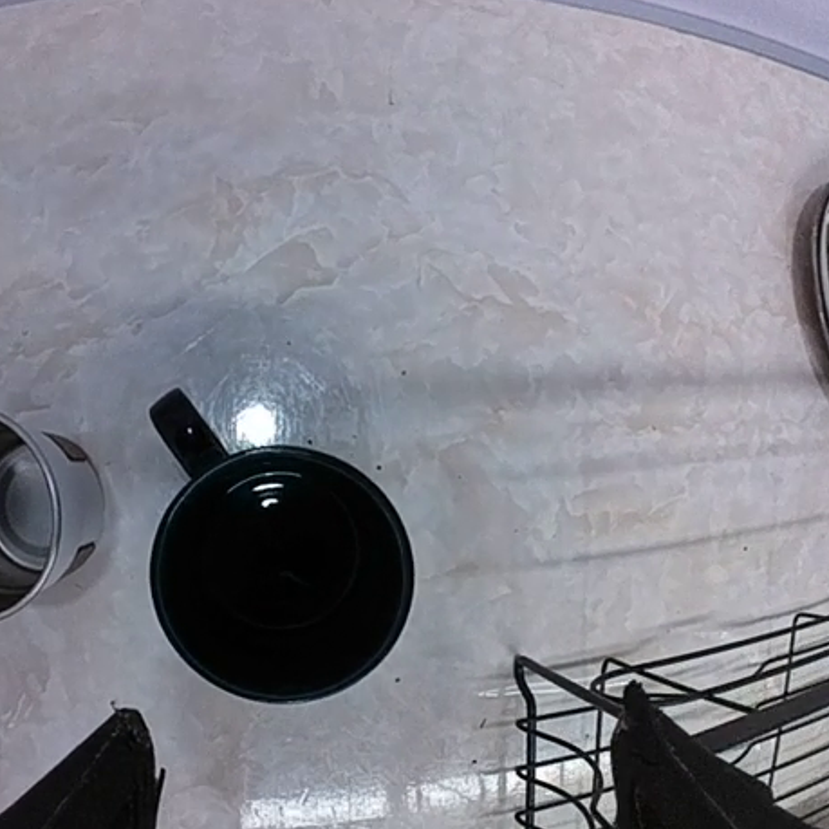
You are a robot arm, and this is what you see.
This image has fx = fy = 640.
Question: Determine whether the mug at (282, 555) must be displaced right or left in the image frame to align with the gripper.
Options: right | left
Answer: right

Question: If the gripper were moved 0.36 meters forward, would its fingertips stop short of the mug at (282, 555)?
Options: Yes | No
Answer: No

